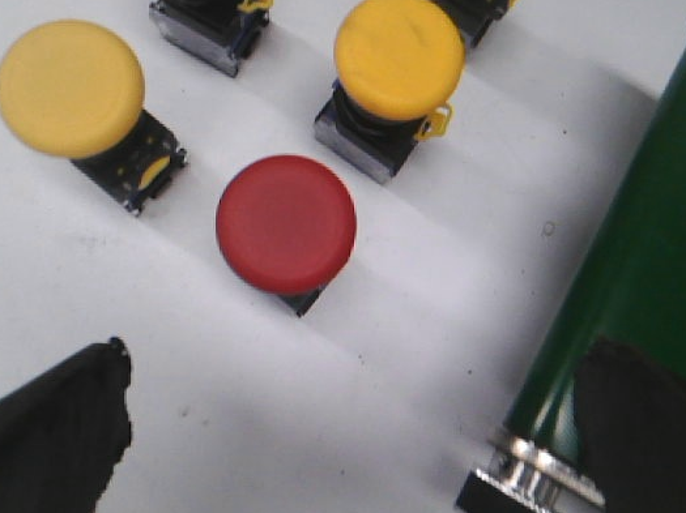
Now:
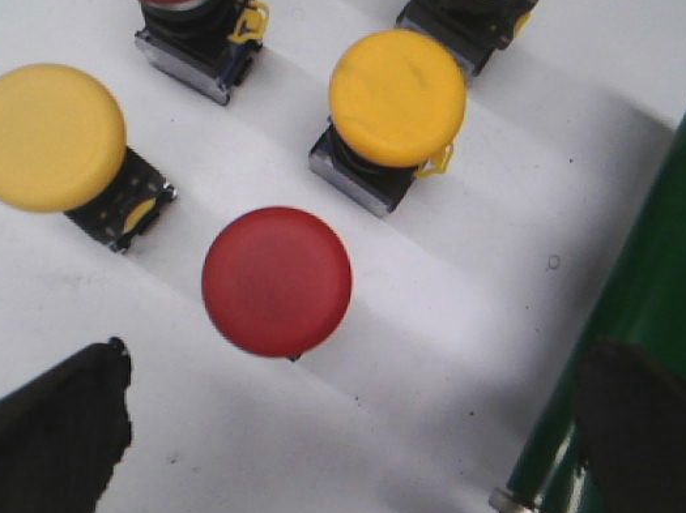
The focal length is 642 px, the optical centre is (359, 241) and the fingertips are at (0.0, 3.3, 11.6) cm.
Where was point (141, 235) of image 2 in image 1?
[154, 199]
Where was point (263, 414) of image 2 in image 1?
[270, 370]
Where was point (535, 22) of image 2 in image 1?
out of view
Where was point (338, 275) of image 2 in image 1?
[343, 219]
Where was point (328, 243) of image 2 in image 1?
[334, 189]
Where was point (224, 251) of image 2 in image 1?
[236, 194]
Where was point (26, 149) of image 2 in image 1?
[51, 97]
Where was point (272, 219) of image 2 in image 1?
[282, 166]
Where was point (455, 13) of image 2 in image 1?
out of view
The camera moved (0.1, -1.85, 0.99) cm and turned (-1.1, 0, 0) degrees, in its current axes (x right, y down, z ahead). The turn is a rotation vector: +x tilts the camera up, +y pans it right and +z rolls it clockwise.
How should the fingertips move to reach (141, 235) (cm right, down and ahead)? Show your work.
In image 1: (154, 199)
Lens distortion: small
Without the rotation = (154, 199) rotated by (1.1, 0, 0) degrees = (154, 187)
Shift in y = 187 − 235 = -48 px
Pixels from centre = 187 − 241 = -54 px
Depth = (focal length × move down − pixels from centre × move ahead) ÷ shift = (642 × (-1.85) − (-54) × 0.99) ÷ (-48) = (-1187.7 − (-53.46)) ÷ (-48) = -1134.24 ÷ (-48) = 23.6 cm
Right of the camera = (x − centre x) × depth ÷ focal length = (141 − 359) × 23.6 ÷ 642 = -8.0 cm
Down from the camera = (y − centre y) × depth ÷ focal length = (235 − 241) × 23.6 ÷ 642 = -0.2 cm
Offset = (right, down, depth) − fingertips = (-8.0, -0.2, 23.6) − (0.0, 3.3, 11.6) = (-8.0, -3.5, 12.0) cm
If I closed now, would that point be between the fingertips? no
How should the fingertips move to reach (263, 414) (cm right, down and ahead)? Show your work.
In image 1: (270, 370)
Lens distortion: small
Without the rotation = (270, 370) rotated by (1.1, 0, 0) degrees = (270, 357)
Shift in y = 357 − 414 = -57 px
Pixels from centre = 357 − 241 = 116 px
Depth = (focal length × move down − pixels from centre × move ahead) ÷ shift = (642 × (-1.85) − 116 × 0.99) ÷ (-57) = (-1187.7 − 114.84) ÷ (-57) = -1302.54 ÷ (-57) = 22.9 cm
Right of the camera = (x − centre x) × depth ÷ focal length = (263 − 359) × 22.9 ÷ 642 = -3.4 cm
Down from the camera = (y − centre y) × depth ÷ focal length = (414 − 241) × 22.9 ÷ 642 = 6.2 cm
Offset = (right, down, depth) − fingertips = (-3.4, 6.2, 22.9) − (0.0, 3.3, 11.6) = (-3.4, 2.9, 11.3) cm
If I closed now, would that point be between the fingertips? no
